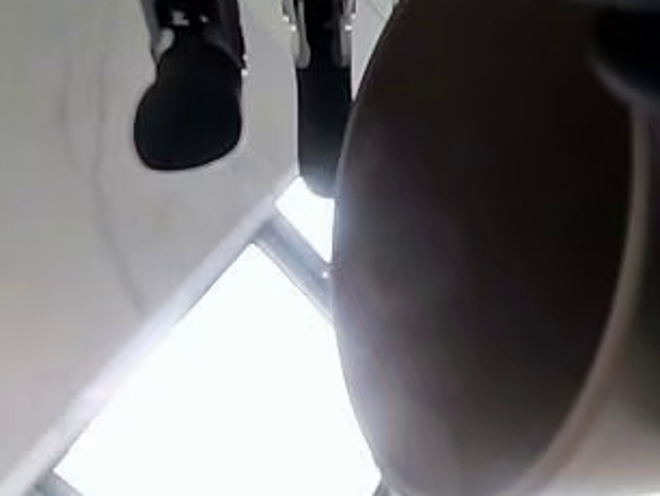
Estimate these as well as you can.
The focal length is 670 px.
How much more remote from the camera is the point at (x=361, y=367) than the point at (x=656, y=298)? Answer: 6.4 cm
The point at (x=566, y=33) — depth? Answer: 11.5 cm
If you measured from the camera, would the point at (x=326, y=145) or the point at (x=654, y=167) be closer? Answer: the point at (x=654, y=167)
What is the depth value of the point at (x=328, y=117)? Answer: 15.7 cm
